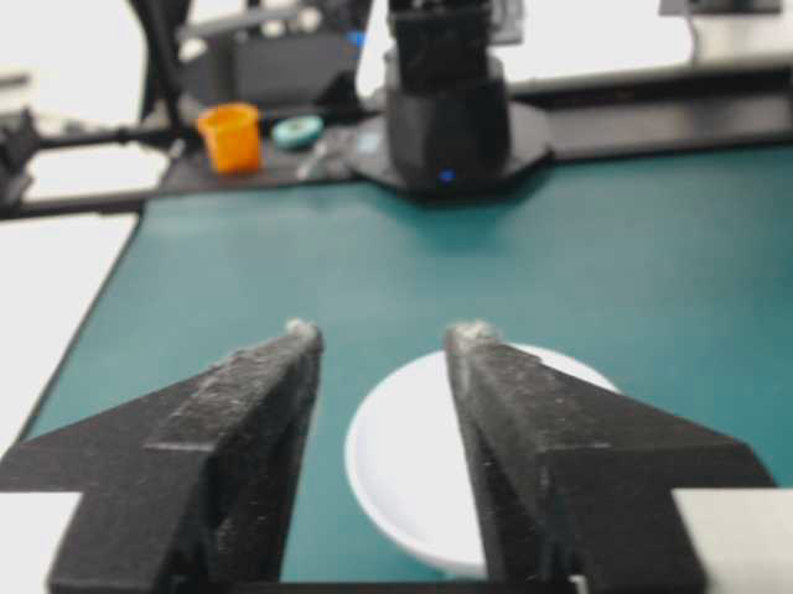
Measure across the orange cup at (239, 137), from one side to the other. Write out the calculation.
True size ≈ 6.1 cm
Edge pixels: (203, 140), (261, 136)
Size in pixels = √((261 − 203)² + (140 − 136)²) = 58 px
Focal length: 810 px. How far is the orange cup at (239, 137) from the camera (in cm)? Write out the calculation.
Distance = focal length × true size ÷ size in pixels = 810 × 6.1 ÷ 58 = 85.2 cm
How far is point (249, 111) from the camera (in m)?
0.872
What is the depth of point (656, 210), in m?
0.719
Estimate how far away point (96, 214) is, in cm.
83.6
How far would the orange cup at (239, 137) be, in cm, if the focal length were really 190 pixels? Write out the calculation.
Distance = focal length × true size ÷ size in pixels = 190 × 6.1 ÷ 58 = 20.0 cm
